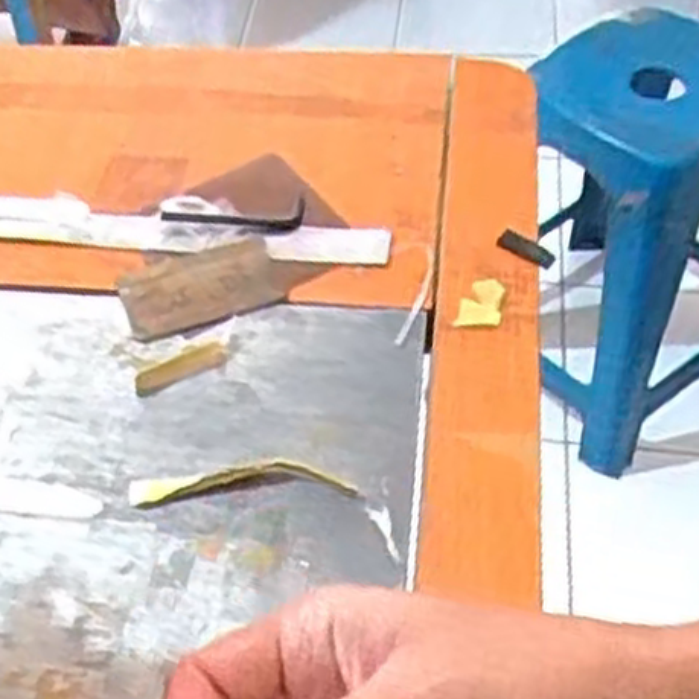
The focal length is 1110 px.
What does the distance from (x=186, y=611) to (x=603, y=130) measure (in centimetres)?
89.3

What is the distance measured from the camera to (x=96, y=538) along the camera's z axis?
1.518 feet

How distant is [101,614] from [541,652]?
20.4 cm

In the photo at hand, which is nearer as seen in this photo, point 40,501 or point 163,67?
point 40,501

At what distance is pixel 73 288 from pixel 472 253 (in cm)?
20.5

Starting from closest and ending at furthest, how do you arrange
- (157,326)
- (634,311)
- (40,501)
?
(40,501) → (157,326) → (634,311)

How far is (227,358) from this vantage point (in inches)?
20.71

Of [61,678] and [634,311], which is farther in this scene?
[634,311]

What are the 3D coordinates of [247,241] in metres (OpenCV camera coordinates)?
(-0.054, -0.057, 0.581)

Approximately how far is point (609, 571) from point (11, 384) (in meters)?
1.095

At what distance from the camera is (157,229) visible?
23.01 inches

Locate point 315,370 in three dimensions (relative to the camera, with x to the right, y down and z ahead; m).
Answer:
(-0.016, 0.010, 0.523)

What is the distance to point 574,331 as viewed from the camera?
66.84 inches

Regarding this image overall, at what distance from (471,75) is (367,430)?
0.894 feet

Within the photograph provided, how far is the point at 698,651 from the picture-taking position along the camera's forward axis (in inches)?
12.80

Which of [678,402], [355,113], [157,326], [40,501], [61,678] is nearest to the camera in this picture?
[61,678]

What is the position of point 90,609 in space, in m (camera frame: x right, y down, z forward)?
(-0.104, 0.105, 0.442)

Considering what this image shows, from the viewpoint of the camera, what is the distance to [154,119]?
0.673 metres

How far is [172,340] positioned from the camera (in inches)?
21.05

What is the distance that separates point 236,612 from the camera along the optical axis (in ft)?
1.437

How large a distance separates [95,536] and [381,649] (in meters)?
0.189

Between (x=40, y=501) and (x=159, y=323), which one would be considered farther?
(x=159, y=323)

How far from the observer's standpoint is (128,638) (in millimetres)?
433
